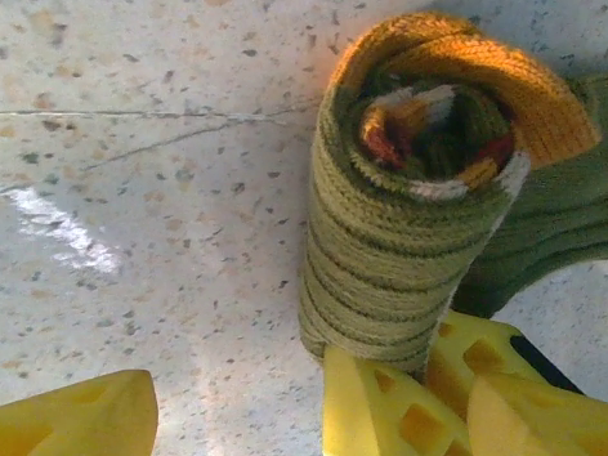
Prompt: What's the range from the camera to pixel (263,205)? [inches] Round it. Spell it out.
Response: Five inches.

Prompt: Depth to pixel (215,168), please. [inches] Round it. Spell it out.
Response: Five inches.

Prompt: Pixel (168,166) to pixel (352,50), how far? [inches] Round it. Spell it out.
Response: Two inches.

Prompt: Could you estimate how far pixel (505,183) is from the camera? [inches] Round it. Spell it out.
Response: Four inches.

